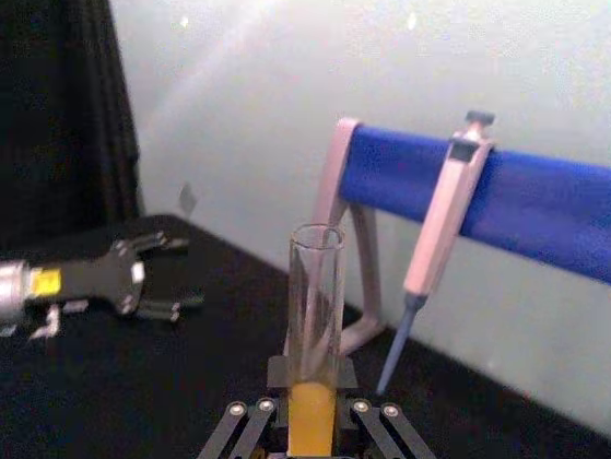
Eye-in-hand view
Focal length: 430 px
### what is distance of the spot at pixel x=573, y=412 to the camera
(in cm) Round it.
43 centimetres or so.

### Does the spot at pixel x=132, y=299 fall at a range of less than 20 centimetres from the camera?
No

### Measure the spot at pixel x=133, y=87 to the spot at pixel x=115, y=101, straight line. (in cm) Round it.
approx 5 centimetres

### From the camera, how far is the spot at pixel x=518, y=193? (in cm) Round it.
Looks like 30 centimetres.

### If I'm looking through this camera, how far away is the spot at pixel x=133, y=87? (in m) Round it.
Estimated at 0.90 metres.

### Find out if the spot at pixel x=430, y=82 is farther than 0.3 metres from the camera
Yes

